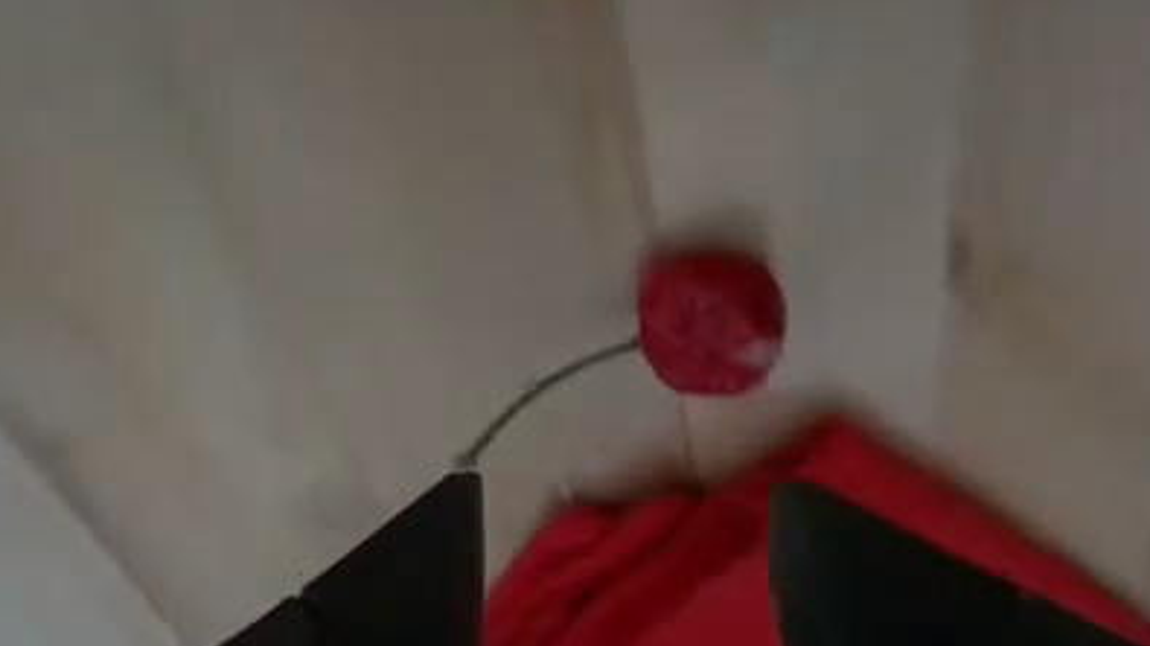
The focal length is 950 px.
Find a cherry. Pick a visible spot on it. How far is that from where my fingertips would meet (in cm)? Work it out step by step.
Where the fingertips would meet: pixel (629, 528), depth ≈ 11.0 cm
Cherry: pixel (714, 318), depth ≈ 14.5 cm
Ahead = object depth - fingertip depth = 14.5 - 11.0 = 3.5 cm
Right of the fingertips ≈ 1.6 cm
Down from the fingertips ≈ -2.6 cm
Total distance = √(ahead² + right² + down²) = √(3.5² + 1.6² + (-2.6)²) = 4.6 cm
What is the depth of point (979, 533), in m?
0.184
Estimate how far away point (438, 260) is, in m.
0.155
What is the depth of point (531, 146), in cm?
14.0
